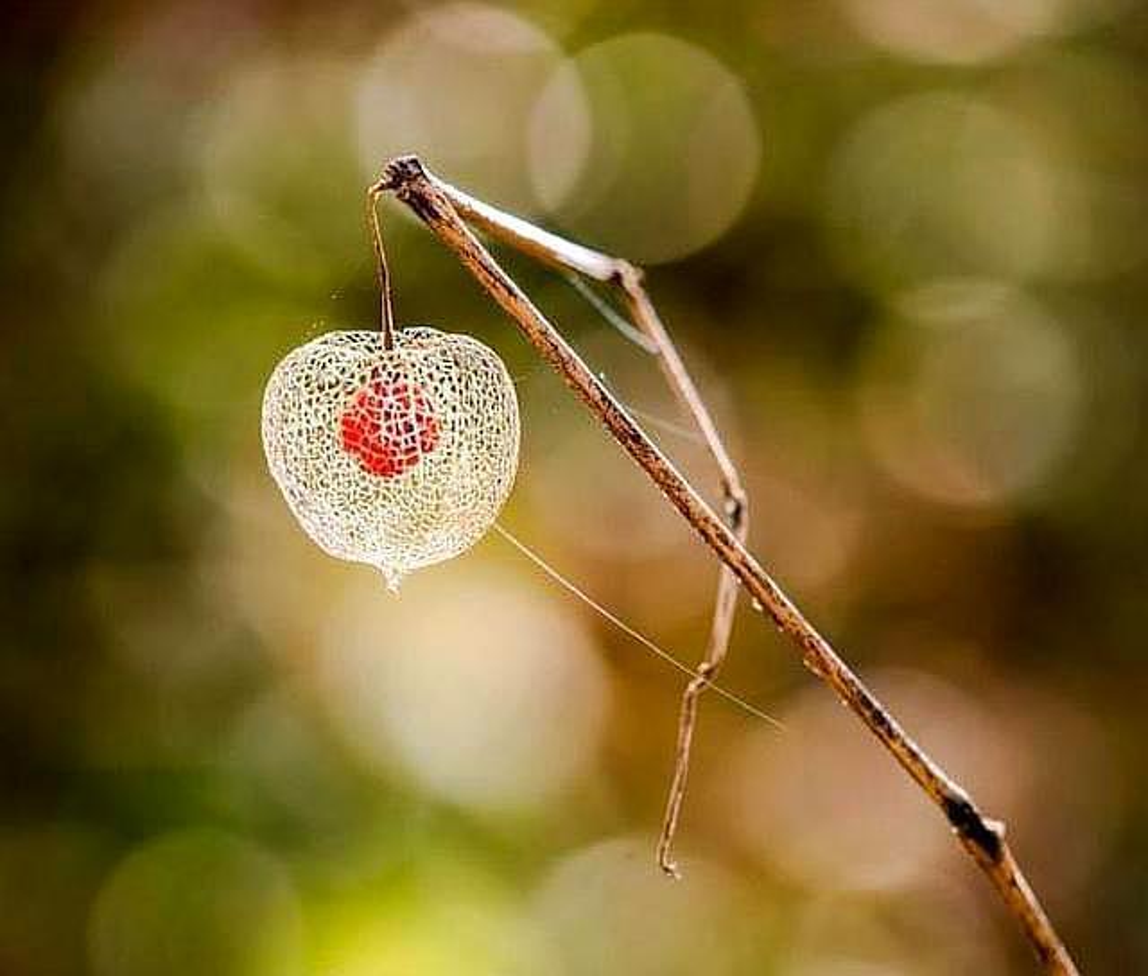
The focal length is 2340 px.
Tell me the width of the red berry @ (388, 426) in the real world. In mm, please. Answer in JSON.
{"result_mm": 16}
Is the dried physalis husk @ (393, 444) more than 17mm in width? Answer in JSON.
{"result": true}
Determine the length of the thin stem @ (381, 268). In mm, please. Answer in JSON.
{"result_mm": 23}
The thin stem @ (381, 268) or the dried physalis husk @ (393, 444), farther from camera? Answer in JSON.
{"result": "dried physalis husk"}
